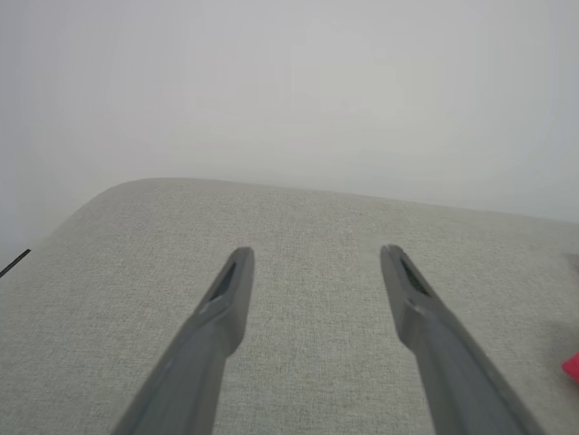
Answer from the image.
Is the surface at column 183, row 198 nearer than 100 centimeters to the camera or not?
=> yes
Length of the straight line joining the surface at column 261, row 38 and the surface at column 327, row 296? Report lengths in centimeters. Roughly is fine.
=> 42 centimeters
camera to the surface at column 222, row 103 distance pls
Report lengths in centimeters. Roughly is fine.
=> 56 centimeters
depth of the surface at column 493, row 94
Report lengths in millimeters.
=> 515 millimeters
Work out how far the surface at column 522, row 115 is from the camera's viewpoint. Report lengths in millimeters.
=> 530 millimeters
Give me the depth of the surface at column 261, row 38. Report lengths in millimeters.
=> 501 millimeters
